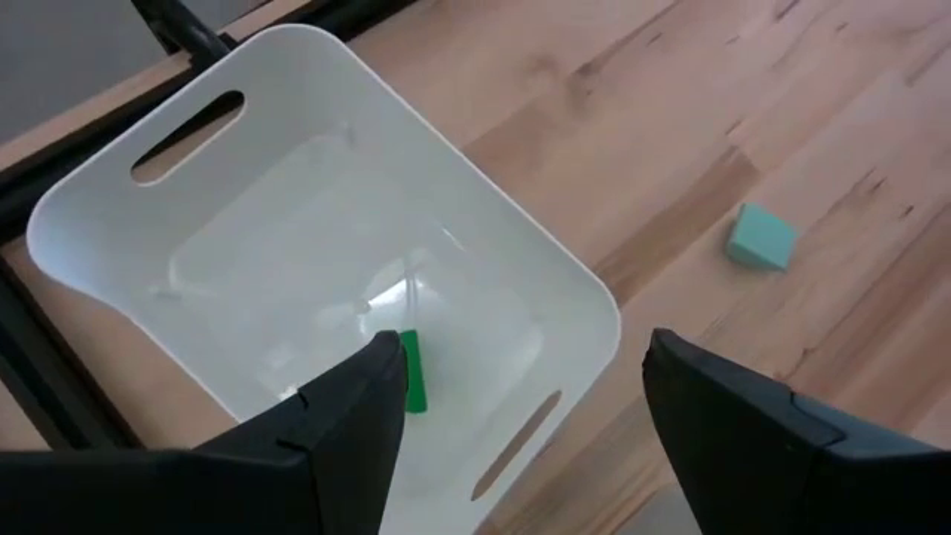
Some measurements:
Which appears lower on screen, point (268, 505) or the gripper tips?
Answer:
Point (268, 505) is lower in the frame.
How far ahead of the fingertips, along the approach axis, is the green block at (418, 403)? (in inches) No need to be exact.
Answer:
Looks like 4in.
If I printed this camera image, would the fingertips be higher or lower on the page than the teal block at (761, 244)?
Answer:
The fingertips are lower in the camera image.
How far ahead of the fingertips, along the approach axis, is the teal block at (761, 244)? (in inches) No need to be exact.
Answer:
Looks like 7in.
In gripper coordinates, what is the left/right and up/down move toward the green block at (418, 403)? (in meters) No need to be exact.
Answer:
Go 0.04m to the left and 0.09m down.
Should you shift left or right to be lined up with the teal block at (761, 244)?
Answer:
right
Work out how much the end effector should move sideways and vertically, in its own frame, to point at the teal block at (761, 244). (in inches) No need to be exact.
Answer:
It's 6in to the right and 1in down in the gripper's frame.
